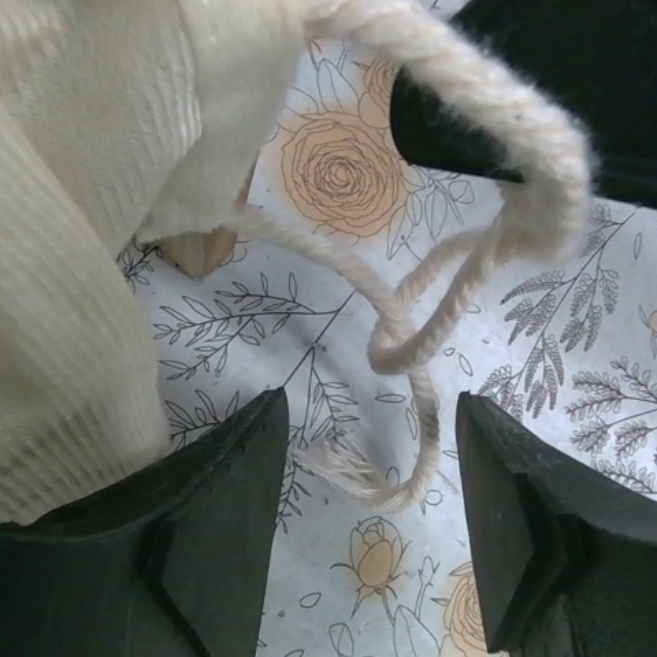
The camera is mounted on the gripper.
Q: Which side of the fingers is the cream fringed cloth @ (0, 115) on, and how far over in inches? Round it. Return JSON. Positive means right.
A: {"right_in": -1}
